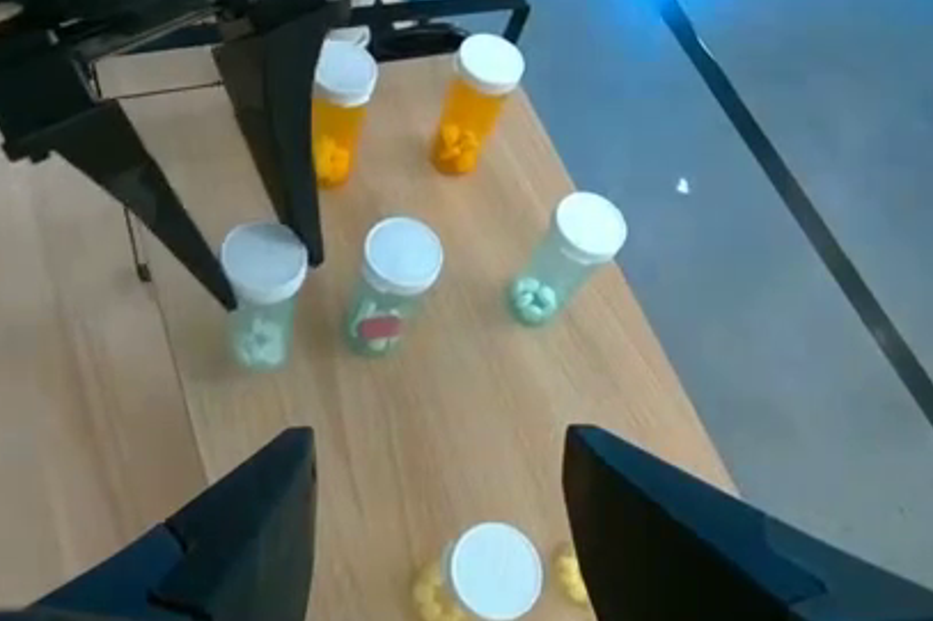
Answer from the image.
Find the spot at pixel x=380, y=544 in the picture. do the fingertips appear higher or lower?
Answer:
higher
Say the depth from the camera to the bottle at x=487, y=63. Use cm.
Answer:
29.1 centimetres
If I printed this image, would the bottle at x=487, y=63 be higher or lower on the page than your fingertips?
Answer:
higher
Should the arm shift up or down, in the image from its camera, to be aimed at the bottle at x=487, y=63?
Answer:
up
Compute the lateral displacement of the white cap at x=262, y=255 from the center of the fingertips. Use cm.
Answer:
left 4.7 centimetres
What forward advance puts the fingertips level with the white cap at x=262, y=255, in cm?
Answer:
12.4 centimetres
